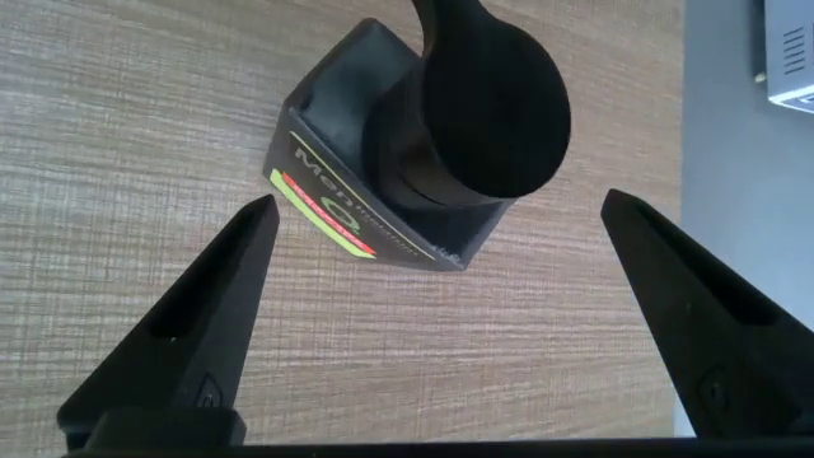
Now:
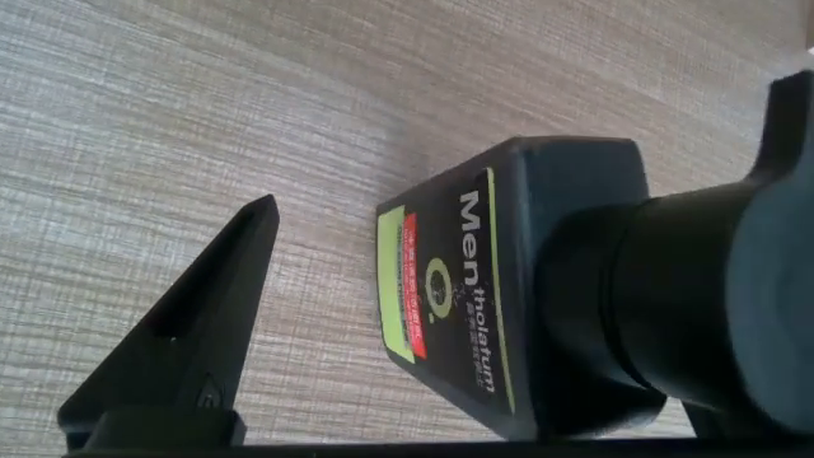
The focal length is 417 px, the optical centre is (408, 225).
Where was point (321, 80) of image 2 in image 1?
[191, 22]
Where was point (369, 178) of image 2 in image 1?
[253, 112]
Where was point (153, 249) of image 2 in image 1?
[44, 194]
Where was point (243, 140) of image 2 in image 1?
[120, 85]
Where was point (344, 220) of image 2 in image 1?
[233, 152]
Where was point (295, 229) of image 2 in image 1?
[187, 164]
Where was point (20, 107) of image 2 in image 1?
out of view
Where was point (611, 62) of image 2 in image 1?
out of view
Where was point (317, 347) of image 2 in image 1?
hidden
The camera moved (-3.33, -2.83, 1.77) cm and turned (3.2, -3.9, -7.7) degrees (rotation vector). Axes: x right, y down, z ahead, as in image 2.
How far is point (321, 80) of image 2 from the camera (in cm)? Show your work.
In image 1: (191, 22)
Lens distortion: small
Without the rotation = (191, 22) rotated by (-3.2, 3.9, 7.7) degrees = (257, 32)
Disparity in x = 257 - 321 = -64 px
Pixels from centre = 257 - 408 = -151 px
Depth = (focal length · move right - pixels from centre · move ahead) / disparity = (417 · (-3.33) - (-151) · 1.77) / (-64) = (-1388.61 - (-267.27)) / (-64) = -1121.34 / (-64) = 17.5 cm
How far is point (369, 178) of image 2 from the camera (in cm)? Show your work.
In image 1: (253, 112)
Lens distortion: small
Without the rotation = (253, 112) rotated by (-3.2, 3.9, 7.7) degrees = (301, 122)
Disparity in x = 301 - 369 = -68 px
Pixels from centre = 301 - 408 = -107 px
Depth = (focal length · move right - pixels from centre · move ahead) / disparity = (417 · (-3.33) - (-107) · 1.77) / (-68) = (-1388.61 - (-189.39)) / (-68) = -1199.22 / (-68) = 17.6 cm
